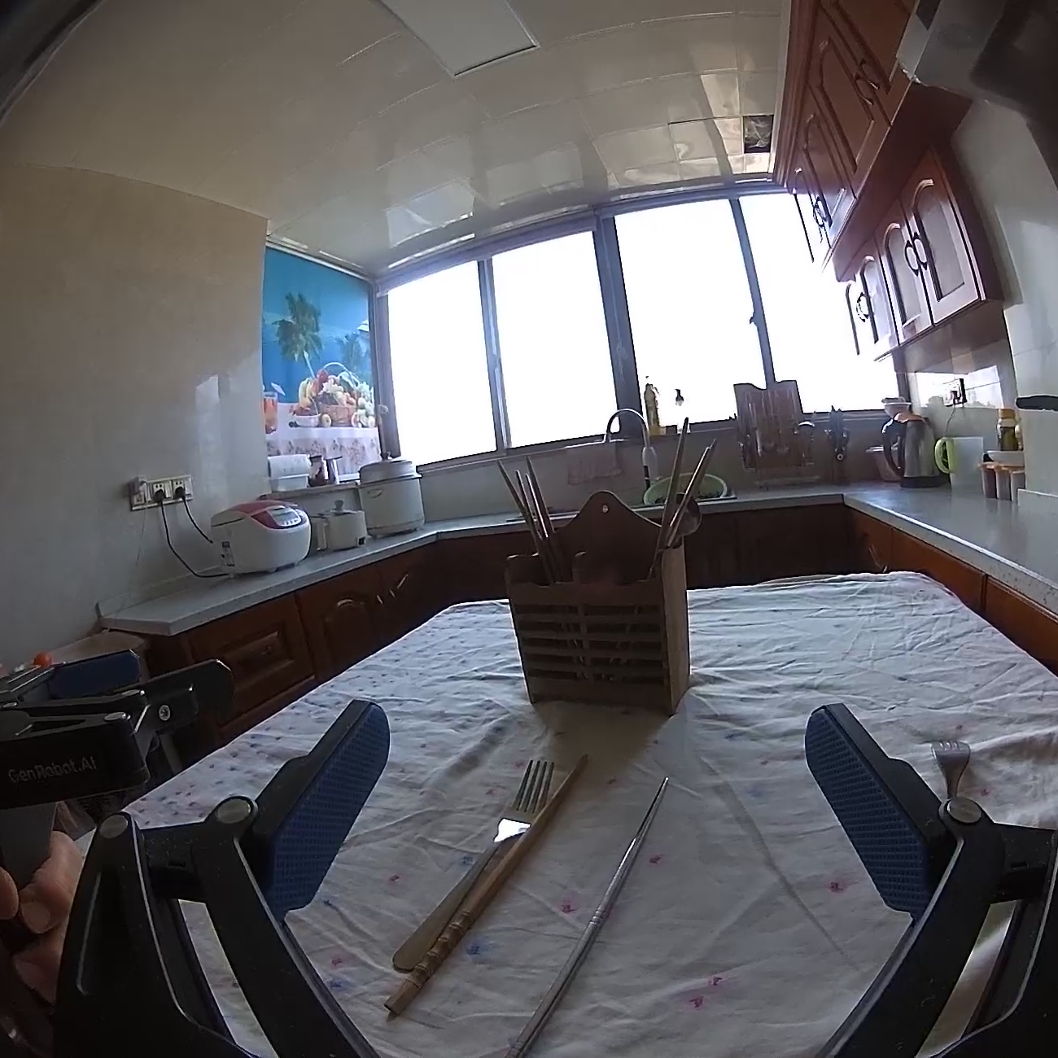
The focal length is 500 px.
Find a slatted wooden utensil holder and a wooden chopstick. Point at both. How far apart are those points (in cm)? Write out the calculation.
Slatted wooden utensil holder: pixel (601, 640), depth ≈ 42.0 cm
Wooden chopstick: pixel (495, 884), depth ≈ 22.6 cm
Difference across the image ≈ 12.2 cm
Depth difference = 42.0 - 22.6 = 19.4 cm
Distance = √(difference across the image² + depth difference²) = √(12.2² + 19.4²) = 22.9 cm
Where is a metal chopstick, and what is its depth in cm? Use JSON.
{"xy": [607, 902], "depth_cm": 21.0}
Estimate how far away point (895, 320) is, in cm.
127.2
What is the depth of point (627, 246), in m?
2.13
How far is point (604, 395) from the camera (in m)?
2.32
